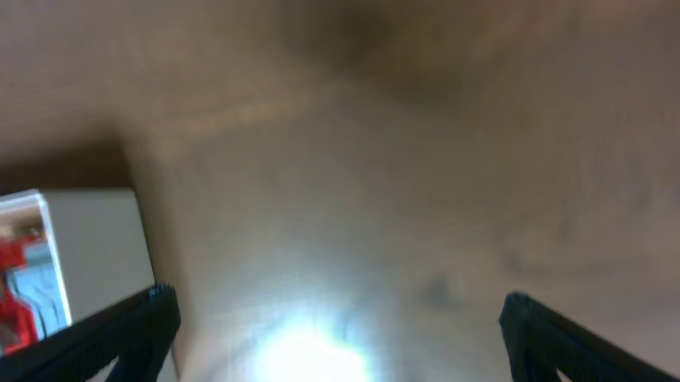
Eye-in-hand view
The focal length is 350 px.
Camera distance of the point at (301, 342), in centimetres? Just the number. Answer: 31.7
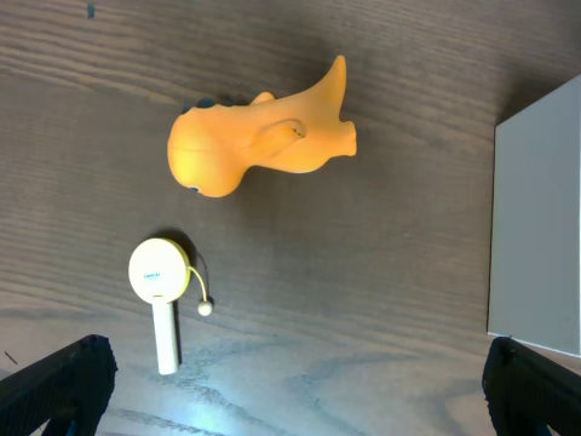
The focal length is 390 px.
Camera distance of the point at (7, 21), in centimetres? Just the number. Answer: 33.7
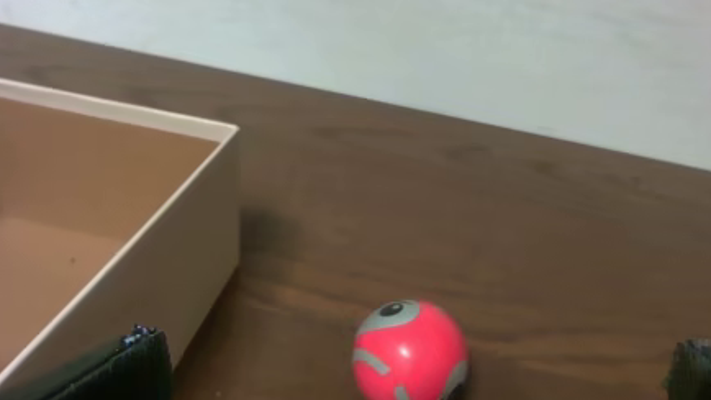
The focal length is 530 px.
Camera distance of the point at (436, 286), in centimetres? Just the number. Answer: 36.5
